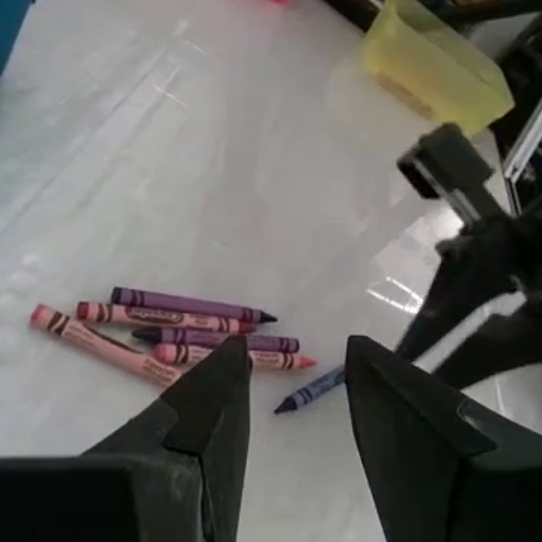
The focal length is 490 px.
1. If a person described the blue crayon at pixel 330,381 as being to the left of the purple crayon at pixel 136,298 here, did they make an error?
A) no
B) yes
B
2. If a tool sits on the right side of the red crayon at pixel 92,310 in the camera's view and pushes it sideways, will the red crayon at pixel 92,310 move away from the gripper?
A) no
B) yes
B
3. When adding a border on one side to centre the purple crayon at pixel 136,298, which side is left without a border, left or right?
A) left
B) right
B
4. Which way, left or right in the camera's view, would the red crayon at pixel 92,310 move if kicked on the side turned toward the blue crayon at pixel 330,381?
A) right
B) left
B
